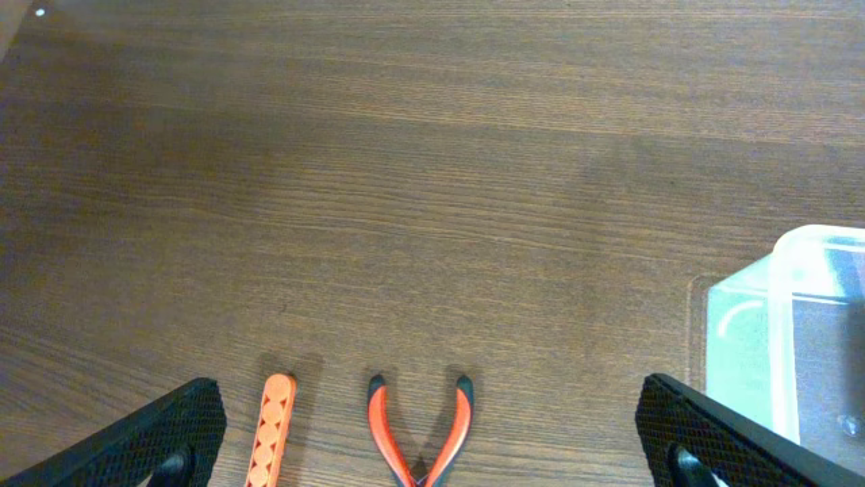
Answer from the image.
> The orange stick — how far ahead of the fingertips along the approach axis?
15.8 centimeters
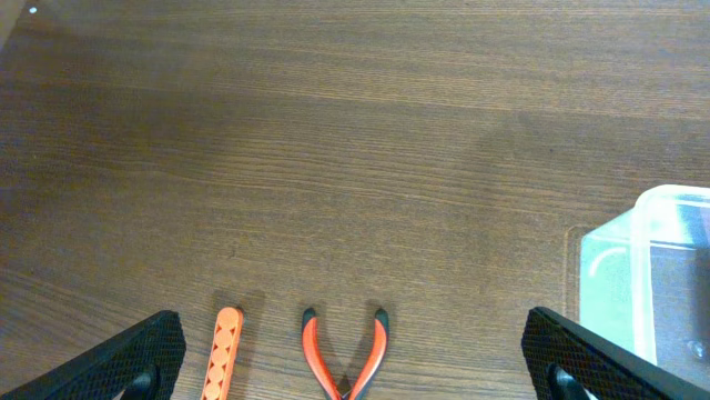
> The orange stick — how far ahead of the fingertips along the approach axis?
15.8 centimeters
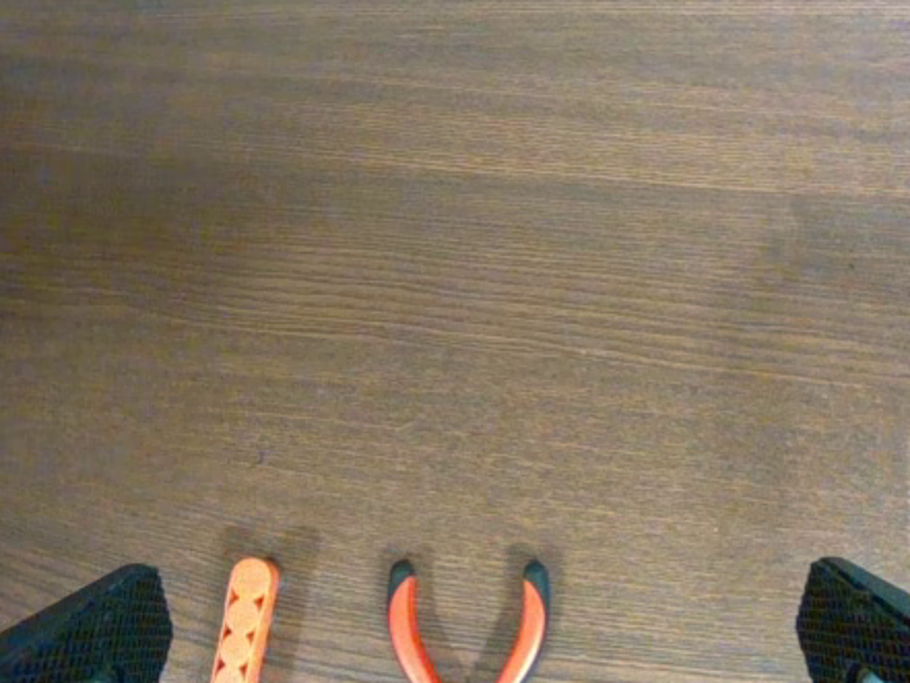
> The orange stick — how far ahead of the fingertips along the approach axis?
15.8 centimeters
